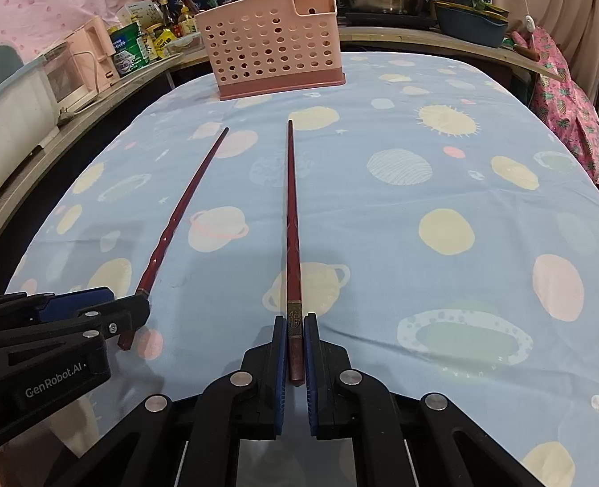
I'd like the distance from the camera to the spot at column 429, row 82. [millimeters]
Somewhere near 310 mm.
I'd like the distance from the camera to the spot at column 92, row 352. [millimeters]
Somewhere near 71 mm.
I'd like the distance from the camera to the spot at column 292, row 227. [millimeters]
Somewhere near 167 mm.
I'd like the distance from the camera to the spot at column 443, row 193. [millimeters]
Somewhere near 169 mm.
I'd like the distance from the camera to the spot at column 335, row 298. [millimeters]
Somewhere near 135 mm.
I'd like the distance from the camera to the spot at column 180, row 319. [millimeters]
Somewhere near 141 mm.
